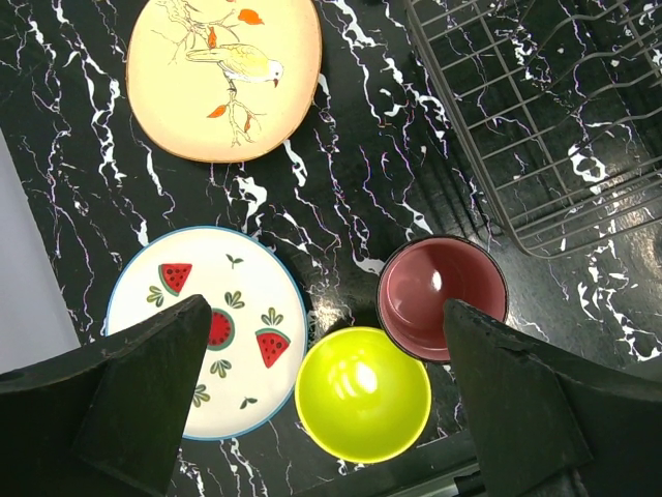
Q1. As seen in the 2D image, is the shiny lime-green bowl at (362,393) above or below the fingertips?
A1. In the 2D image, the shiny lime-green bowl at (362,393) is below the fingertips.

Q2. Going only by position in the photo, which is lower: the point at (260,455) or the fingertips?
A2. The point at (260,455) is lower in the photo.

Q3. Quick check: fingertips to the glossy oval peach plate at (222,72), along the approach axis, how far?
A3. 31.8 cm.

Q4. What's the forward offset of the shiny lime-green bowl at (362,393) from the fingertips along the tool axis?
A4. Looks like 5.8 cm.

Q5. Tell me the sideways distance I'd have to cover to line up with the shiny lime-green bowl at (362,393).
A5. My estimate is 2.9 cm right.

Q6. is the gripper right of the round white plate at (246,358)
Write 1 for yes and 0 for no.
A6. 1

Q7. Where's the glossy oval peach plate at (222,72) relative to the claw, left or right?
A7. Left!

